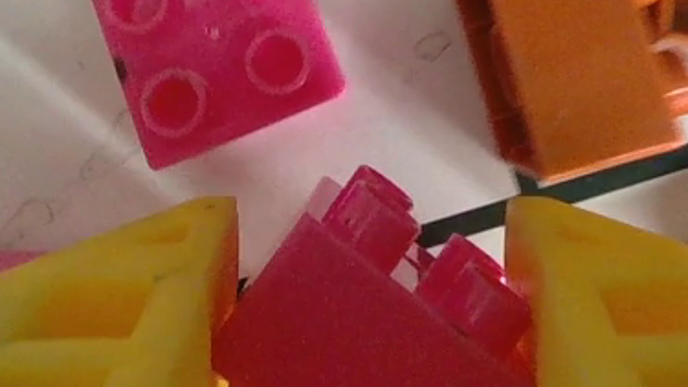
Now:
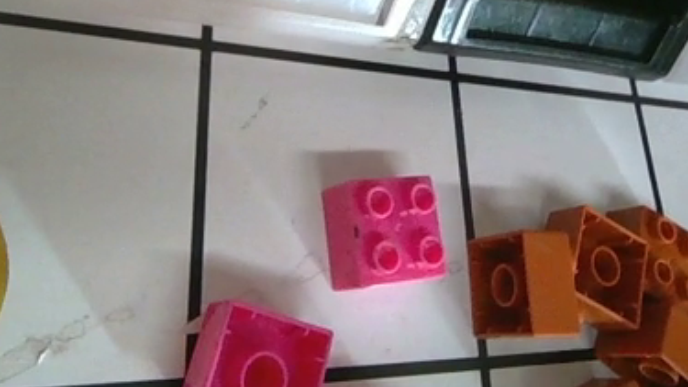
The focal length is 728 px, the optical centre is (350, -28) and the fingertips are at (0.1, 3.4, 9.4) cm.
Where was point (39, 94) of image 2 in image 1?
out of view
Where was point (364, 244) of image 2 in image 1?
[132, 91]
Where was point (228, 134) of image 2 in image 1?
out of view
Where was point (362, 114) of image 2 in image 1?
out of view
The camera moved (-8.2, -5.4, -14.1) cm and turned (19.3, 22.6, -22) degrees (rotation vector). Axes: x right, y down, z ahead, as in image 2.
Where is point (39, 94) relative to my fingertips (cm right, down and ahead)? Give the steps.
Match in image 1: out of view, so can't triangulate
Estimated depth ≈ 21.2 cm
Right of the camera = (x - centre x) × depth / focal length = (39 - 350) × 21.2 / 728 = -9.1 cm
Down from the camera = (y - centre y) × depth / focal length = (94 - (-28)) × 21.2 / 728 = 3.6 cm
From the fingertips = (right, down, depth) - fingertips = (-9.1, 3.6, 21.2) - (0.1, 3.4, 9.4) = (-9.2, 0.2, 11.8) cm
Is that point where the fingertips would close? no
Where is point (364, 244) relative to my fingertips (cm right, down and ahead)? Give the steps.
Match in image 1: (132, 91)
Lens distortion: small
Without the rotation = (132, 91) rotated by (-19.3, -22.6, 22) degrees = (-397, 234)
Parallax in x = -397 - 364 = -761 px
Pixels from centre = -397 - 350 = -747 px
Depth = (focal length × move right - pixels from centre × move ahead) / parallax = (728 × (-8.2) - (-747) × (-14.1)) / (-761) = (-5969.6 - 10532.7) / (-761) = -16502.3 / (-761) = 21.7 cm
Right of the camera = (x - centre x) × depth / focal length = (364 - 350) × 21.7 / 728 = 0.4 cm
Down from the camera = (y - centre y) × depth / focal length = (244 - (-28)) × 21.7 / 728 = 8.1 cm
From the fingertips = (right, down, depth) - fingertips = (0.4, 8.1, 21.7) - (0.1, 3.4, 9.4) = (0.3, 4.7, 12.3) cm
Is that point where the fingertips would close? no
